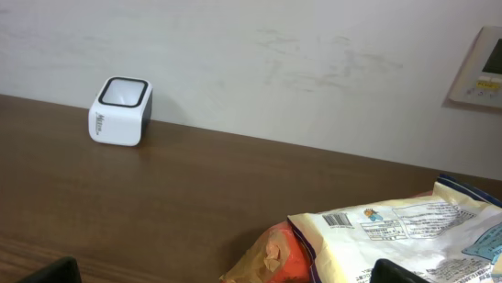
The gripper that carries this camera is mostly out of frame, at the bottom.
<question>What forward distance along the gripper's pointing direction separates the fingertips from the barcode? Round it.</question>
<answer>Something like 15 cm.</answer>
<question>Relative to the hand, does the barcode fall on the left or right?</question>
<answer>Easy: right.</answer>
